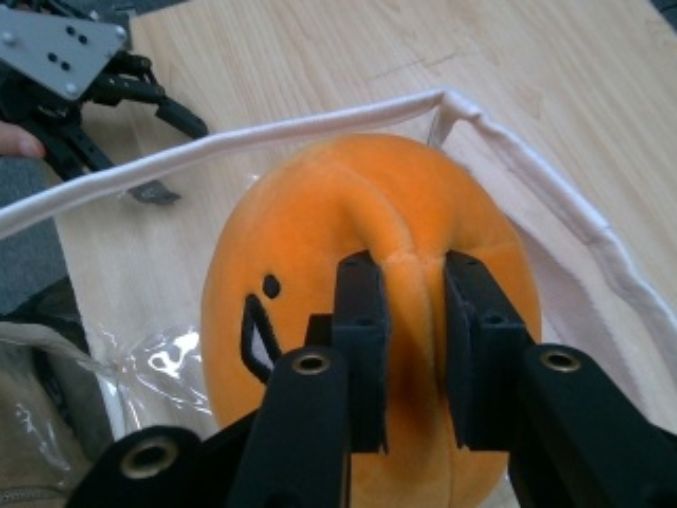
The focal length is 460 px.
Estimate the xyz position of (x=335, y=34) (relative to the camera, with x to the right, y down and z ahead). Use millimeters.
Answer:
(-2, -210, 440)

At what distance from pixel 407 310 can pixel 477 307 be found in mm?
16

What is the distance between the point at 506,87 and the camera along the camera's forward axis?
417 mm

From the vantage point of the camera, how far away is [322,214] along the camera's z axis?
11.8cm

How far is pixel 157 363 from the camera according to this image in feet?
1.126

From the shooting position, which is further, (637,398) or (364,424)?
(637,398)

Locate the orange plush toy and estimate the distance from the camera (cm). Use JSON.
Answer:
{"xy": [299, 231], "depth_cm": 12.4}

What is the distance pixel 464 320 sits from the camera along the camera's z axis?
0.077 meters

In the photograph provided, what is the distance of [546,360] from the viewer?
0.069 meters

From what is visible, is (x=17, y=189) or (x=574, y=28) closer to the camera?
(x=574, y=28)

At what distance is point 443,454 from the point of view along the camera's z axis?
9.3cm

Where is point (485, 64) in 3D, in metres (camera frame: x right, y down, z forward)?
(0.139, -0.179, 0.426)

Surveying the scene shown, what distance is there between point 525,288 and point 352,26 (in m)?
0.390

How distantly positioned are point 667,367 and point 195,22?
507 mm

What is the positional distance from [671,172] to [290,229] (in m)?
0.407

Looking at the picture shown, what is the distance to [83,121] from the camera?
1.350 ft

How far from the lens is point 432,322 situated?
3.57 inches
